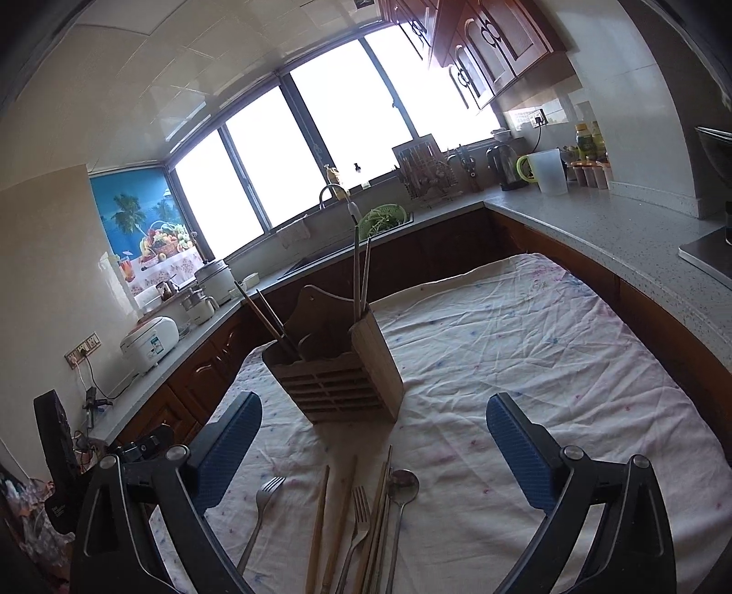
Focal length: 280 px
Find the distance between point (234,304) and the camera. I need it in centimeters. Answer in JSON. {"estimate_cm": 153.1}
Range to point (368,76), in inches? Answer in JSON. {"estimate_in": 58.5}
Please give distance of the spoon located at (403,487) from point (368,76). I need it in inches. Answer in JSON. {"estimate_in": 88.8}
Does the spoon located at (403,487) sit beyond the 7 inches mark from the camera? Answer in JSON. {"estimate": true}
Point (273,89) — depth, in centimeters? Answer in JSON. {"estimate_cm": 156.8}
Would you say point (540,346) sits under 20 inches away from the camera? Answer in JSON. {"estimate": true}
